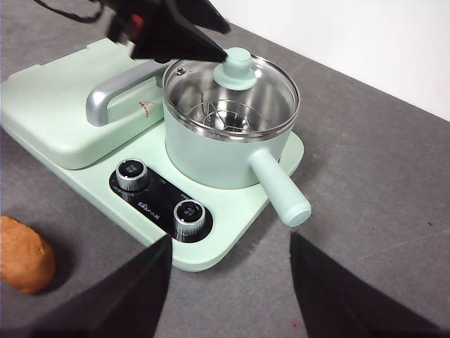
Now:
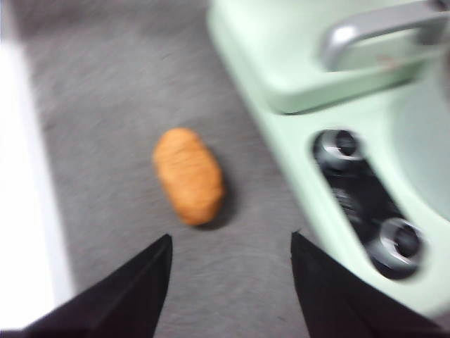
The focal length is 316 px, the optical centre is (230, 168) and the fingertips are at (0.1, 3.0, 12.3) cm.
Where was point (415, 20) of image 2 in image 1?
[142, 75]
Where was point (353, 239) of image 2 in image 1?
[164, 231]
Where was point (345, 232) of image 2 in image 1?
[155, 228]
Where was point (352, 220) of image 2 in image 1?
[155, 218]
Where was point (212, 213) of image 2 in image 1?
[45, 271]
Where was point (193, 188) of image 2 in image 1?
[17, 258]
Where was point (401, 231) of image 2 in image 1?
[182, 207]
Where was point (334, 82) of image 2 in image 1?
[111, 130]
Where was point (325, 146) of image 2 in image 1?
[122, 176]
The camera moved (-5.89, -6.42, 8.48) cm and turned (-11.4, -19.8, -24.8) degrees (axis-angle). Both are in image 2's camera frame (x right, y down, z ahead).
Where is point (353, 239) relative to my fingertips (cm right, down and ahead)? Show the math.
Match in image 1: (164, 231)
Lens distortion: small
With the camera's turn undone = (164, 231) rotated by (11.4, 19.8, 24.8) degrees = (265, 159)
Disparity in x = 265 - 353 = -88 px
Pixels from centre = 265 - 230 = 35 px
Depth = (focal length * move right - pixels from centre * move ahead) / disparity = (316 * (-5.89) - 35 * 8.48) / (-88) = (-1861.24 - 296.8) / (-88) = -2158.04 / (-88) = 24.5 cm
Right of the camera = (x - centre x) * depth / focal length = (353 - 230) * 24.5 / 316 = 9.5 cm
Down from the camera = (y - centre y) * depth / focal length = (239 - 168) * 24.5 / 316 = 5.5 cm
From the fingertips = (right, down, depth) - fingertips = (9.5, 5.5, 24.5) - (0.1, 3.0, 12.3) = (9.4, 2.5, 12.2) cm
Is that point where the fingertips would close? no
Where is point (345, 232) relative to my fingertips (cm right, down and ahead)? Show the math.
Match in image 1: (155, 228)
Lens distortion: small
With the camera's turn undone = (155, 228) rotated by (11.4, 19.8, 24.8) degrees = (259, 153)
Disparity in x = 259 - 345 = -86 px
Pixels from centre = 259 - 230 = 29 px
Depth = (focal length * move right - pixels from centre * move ahead) / disparity = (316 * (-5.89) - 29 * 8.48) / (-86) = (-1861.24 - 245.92) / (-86) = -2107.16 / (-86) = 24.5 cm
Right of the camera = (x - centre x) * depth / focal length = (345 - 230) * 24.5 / 316 = 8.9 cm
Down from the camera = (y - centre y) * depth / focal length = (232 - 168) * 24.5 / 316 = 5.0 cm
From the fingertips = (right, down, depth) - fingertips = (8.9, 5.0, 24.5) - (0.1, 3.0, 12.3) = (8.8, 2.0, 12.2) cm
Is that point where the fingertips would close? no
